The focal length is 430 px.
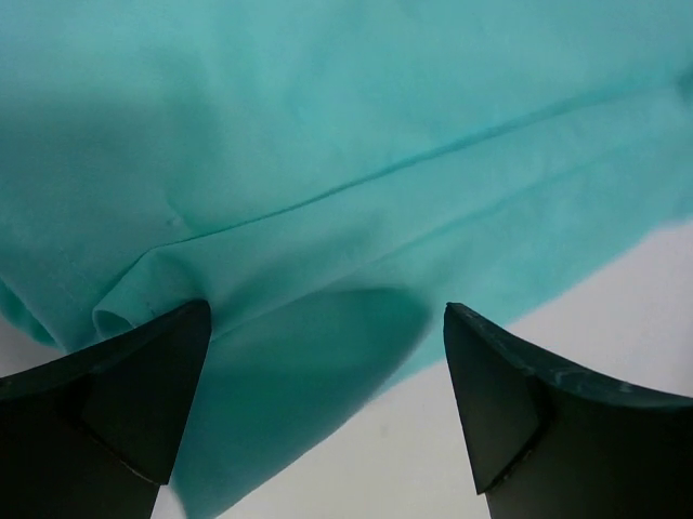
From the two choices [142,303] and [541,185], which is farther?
[541,185]

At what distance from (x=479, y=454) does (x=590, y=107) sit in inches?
7.15

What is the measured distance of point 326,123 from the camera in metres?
0.150

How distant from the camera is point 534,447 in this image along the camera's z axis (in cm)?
7.9

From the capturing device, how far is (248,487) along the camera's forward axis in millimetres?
166

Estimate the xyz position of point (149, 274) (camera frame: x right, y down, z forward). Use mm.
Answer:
(-59, 3, 132)

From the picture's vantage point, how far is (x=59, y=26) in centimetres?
10.9

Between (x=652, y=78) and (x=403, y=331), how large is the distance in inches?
7.53

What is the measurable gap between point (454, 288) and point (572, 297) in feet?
0.327

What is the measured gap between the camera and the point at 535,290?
22.8 cm

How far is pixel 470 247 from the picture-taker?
0.194 metres

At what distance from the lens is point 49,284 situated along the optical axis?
0.402 ft

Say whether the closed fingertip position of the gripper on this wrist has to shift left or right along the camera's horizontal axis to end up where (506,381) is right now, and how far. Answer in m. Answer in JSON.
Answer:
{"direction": "right", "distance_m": 0.042}

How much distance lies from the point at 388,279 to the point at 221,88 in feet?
0.315

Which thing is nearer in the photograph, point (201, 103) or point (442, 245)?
point (201, 103)

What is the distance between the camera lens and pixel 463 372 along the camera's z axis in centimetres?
12.4

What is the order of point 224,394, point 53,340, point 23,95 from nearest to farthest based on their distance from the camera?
1. point 23,95
2. point 53,340
3. point 224,394

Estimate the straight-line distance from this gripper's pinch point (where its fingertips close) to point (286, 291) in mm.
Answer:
15

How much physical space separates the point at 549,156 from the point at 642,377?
0.241 meters

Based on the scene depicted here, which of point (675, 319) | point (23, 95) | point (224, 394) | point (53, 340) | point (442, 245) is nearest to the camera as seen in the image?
point (23, 95)

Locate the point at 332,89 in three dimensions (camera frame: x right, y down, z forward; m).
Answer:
(-0.002, -0.061, 0.148)

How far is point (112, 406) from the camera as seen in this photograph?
0.089m

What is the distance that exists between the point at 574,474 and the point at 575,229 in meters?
0.191

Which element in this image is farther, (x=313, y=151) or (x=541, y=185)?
(x=541, y=185)

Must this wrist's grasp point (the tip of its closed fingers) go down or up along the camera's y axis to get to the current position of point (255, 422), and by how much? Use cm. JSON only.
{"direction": "down", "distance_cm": 4.4}

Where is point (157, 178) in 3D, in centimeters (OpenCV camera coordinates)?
(-5.5, -2.6, 12.9)

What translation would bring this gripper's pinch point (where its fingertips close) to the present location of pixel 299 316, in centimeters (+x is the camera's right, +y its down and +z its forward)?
(-1.0, 0.3, 1.4)
